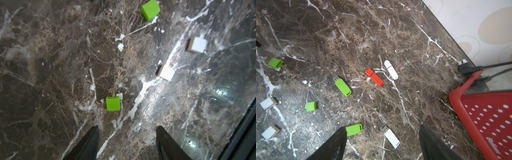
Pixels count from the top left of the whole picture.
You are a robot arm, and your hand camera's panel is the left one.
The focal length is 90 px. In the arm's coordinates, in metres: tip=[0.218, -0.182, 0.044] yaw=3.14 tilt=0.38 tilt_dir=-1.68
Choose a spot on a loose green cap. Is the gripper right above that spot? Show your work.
Loose green cap: at (113, 103)
Spot straight below the gripper: (126, 114)
Error right in the image ≈ -0.018 m
Error up in the image ≈ 0.018 m
Image right, in the arm's axes = (cos(yaw), sin(yaw)) = (cos(3.14), sin(3.14)) = (-1.000, 0.002)
Image up, in the arm's axes = (-sin(yaw), cos(yaw)) = (-0.002, -1.000)
Move = error right × image right + error up × image up = -0.018 × (-1.000, 0.002) + 0.018 × (-0.002, -1.000) = (0.018, -0.018) m
Goal = tip + move = (0.218, -0.182) + (0.018, -0.018) = (0.236, -0.200) m
Length of the move = √(0.018² + (-0.018)²) = 0.025 m
Lined up (within 0.02 m)? 0.025 ≥ 0.02, so no
